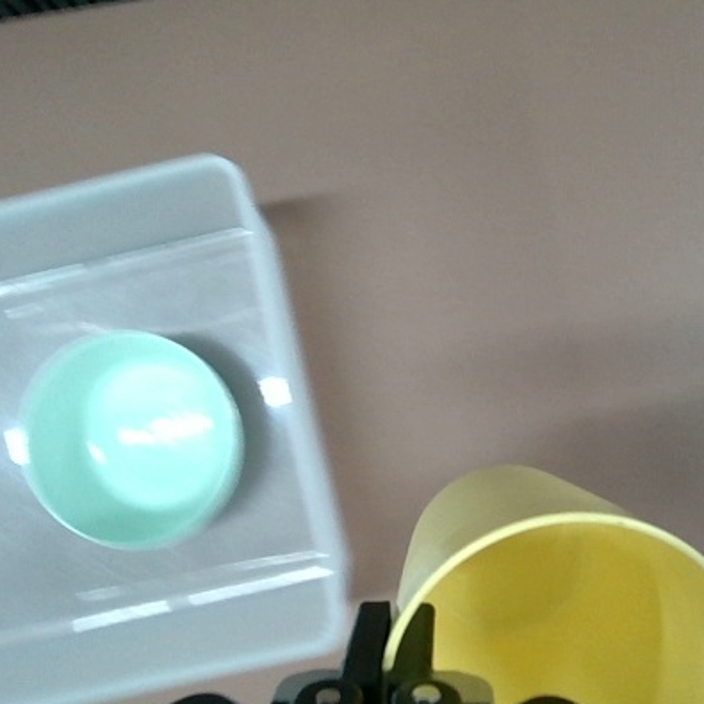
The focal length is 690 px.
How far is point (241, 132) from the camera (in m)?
0.418
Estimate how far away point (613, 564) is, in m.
0.220
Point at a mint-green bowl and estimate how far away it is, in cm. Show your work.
Position in the image: (132, 423)
Edges: (27, 440), (243, 440)
Size in pixels = 243 - 27 = 216 px
True size: about 12.1 cm
Distance = focal length * true size / size in pixels = 690 * 12.1 / 216 = 38.7 cm
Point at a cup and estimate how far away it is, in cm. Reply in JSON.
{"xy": [567, 597], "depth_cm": 23.5}
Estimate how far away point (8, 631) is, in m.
0.432
